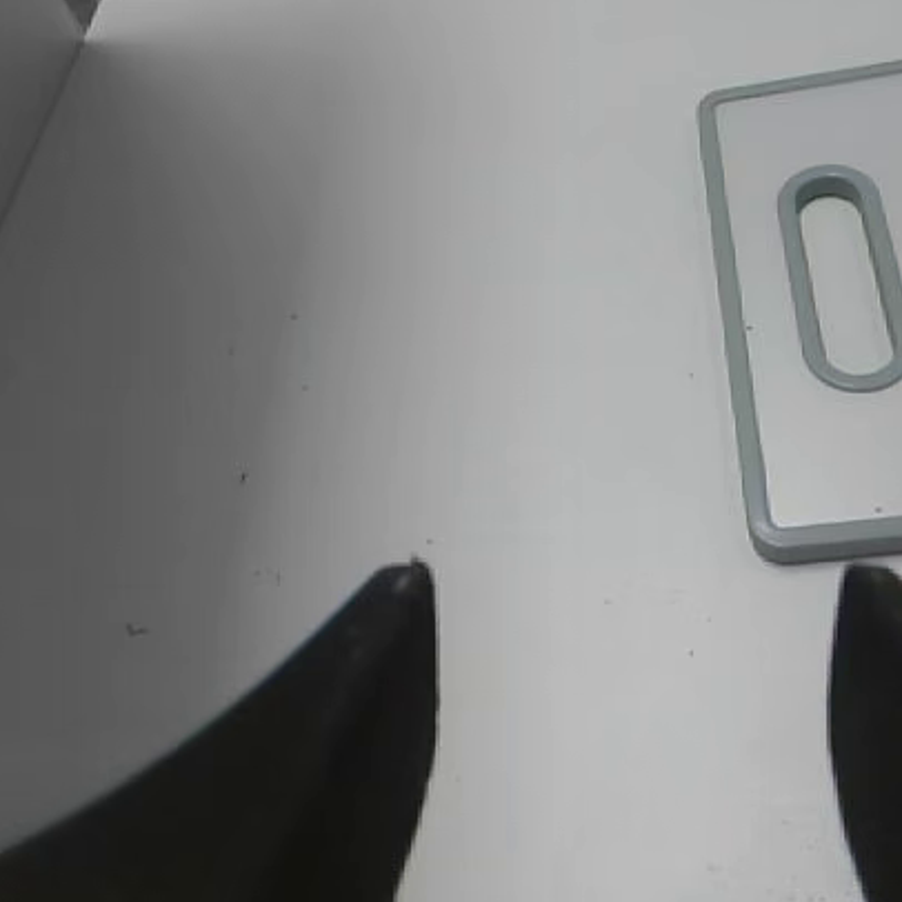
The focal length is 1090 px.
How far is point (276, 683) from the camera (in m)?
0.091
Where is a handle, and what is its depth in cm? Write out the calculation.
Position in the image: (829, 181)
Endpoints: (792, 292), (895, 266)
Span in pixels = √((895 - 792)² + (292 - 266)²) = 106 px
True span ≈ 3.9 cm
Distance = focal length · true span / span in pixels = 1090 · 3.9 / 106 = 40.1 cm
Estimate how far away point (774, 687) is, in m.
0.330
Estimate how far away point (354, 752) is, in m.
0.091
